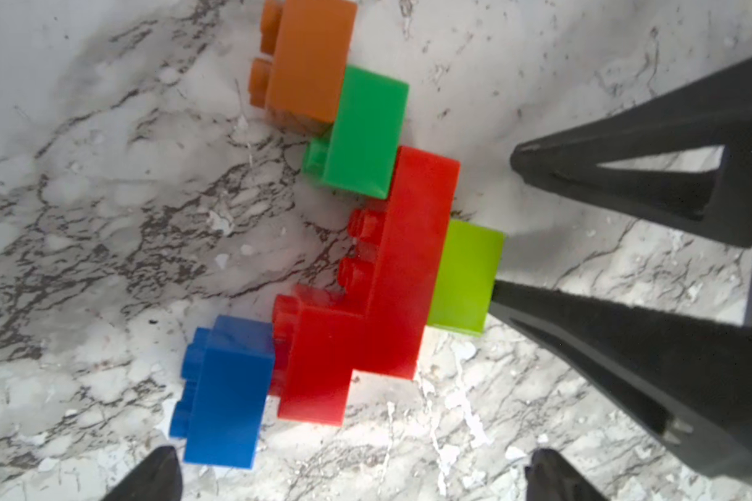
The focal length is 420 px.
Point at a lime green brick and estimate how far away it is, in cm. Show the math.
Location: (475, 244)
Opposite edges: (453, 330), (478, 226)
Size in the image = sqrt((478 - 453)^2 + (330 - 226)^2) = 107 px
Physical size ≈ 3.1 cm
Depth = focal length * physical size / size in the image = 420 * 3.1 / 107 = 12.2 cm
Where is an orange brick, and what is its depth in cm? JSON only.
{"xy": [305, 28], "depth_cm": 10.9}
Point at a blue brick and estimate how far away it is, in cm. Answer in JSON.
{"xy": [228, 367], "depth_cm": 11.2}
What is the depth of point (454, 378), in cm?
16.3
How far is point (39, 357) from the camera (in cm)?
13.2
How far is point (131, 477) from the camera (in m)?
0.08
